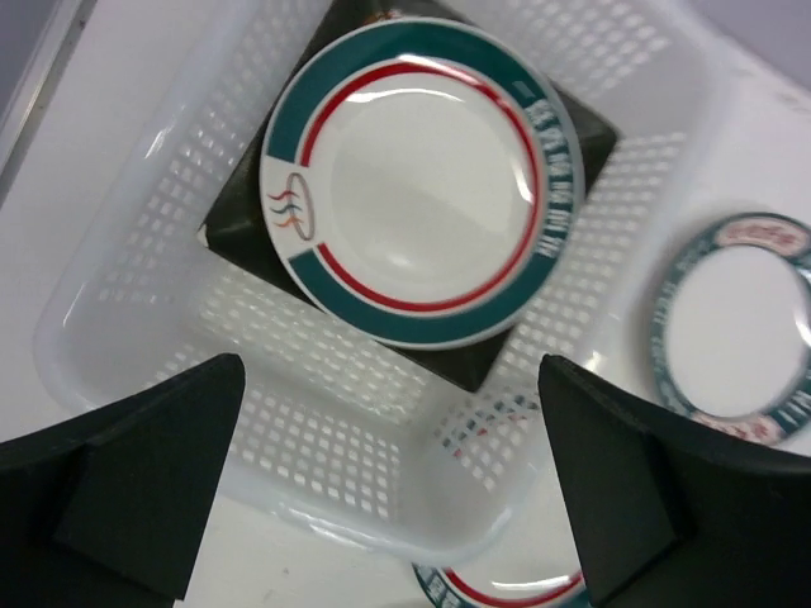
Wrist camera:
Question: square dark plate visible? Answer yes or no.
Answer: yes

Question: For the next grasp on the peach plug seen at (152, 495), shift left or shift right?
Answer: I don't see the peach plug anywhere in the frame.

